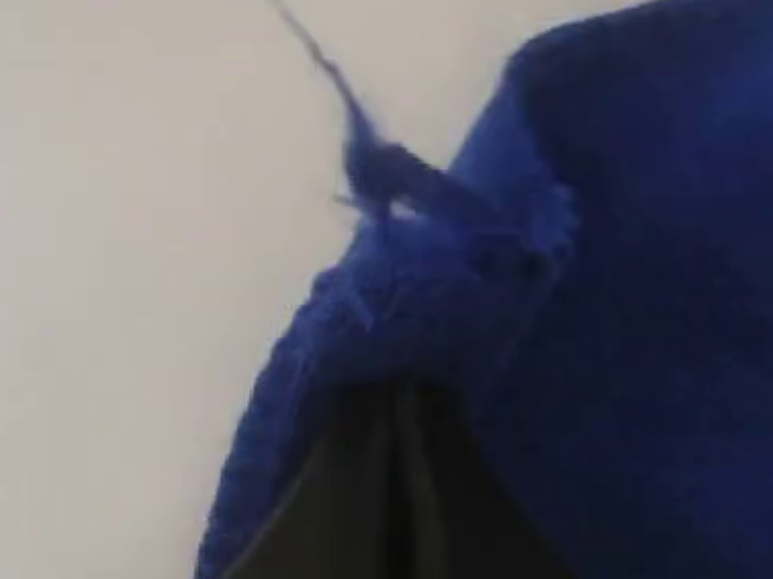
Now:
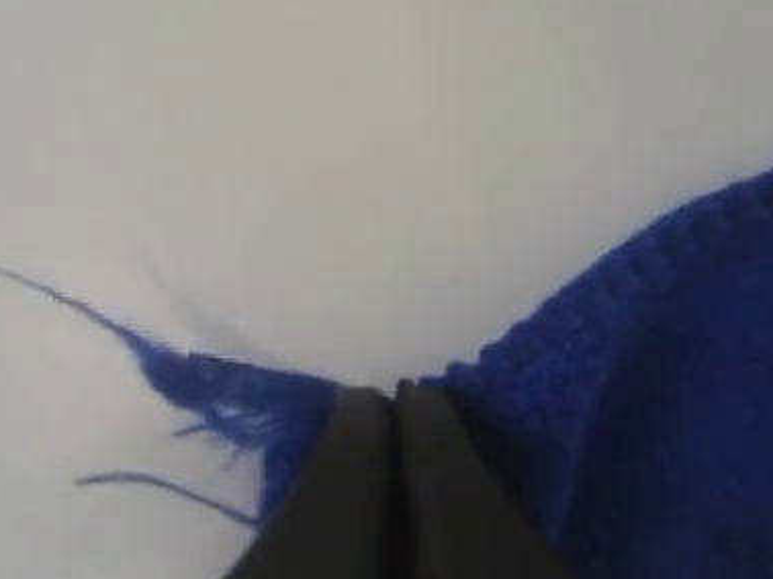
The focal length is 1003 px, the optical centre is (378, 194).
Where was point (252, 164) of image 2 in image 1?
[234, 62]
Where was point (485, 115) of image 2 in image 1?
[429, 24]
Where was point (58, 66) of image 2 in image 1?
out of view
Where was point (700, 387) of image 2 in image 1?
[593, 224]
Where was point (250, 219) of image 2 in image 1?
[228, 105]
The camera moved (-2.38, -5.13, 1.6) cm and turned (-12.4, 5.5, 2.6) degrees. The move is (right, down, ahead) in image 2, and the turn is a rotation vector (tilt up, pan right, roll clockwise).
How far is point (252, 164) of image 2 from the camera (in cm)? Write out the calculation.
Same point in image 1: (234, 62)
Lens distortion: small
Without the rotation = (234, 62) rotated by (12.4, -5.5, -2.6) degrees = (112, -164)
Parallax in y = -164 − 164 = -328 px
Pixels from centre = -164 − 194 = -358 px
Depth = (focal length × move down − pixels from centre × move ahead) ÷ parallax = (1003 × (-5.13) − (-358) × 1.6) ÷ (-328) = (-5145.39 − (-572.8)) ÷ (-328) = -4572.59 ÷ (-328) = 13.9 cm
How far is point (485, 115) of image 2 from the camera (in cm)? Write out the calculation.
Same point in image 1: (429, 24)
Lens distortion: small
Without the rotation = (429, 24) rotated by (12.4, -5.5, -2.6) degrees = (319, -212)
Parallax in y = -212 − 115 = -327 px
Pixels from centre = -212 − 194 = -406 px
Depth = (focal length × move down − pixels from centre × move ahead) ÷ parallax = (1003 × (-5.13) − (-406) × 1.6) ÷ (-327) = (-5145.39 − (-649.6)) ÷ (-327) = -4495.79 ÷ (-327) = 13.7 cm
